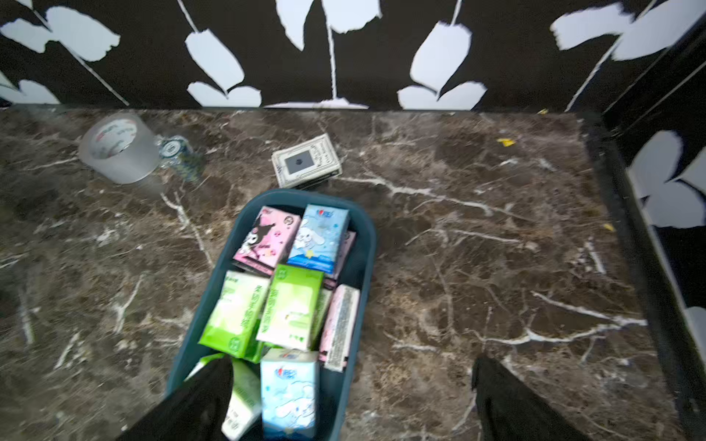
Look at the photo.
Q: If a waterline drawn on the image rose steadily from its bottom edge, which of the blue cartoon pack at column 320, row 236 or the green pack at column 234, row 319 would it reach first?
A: the green pack
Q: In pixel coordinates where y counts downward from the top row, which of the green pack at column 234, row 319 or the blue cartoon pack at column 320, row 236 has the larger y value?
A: the green pack
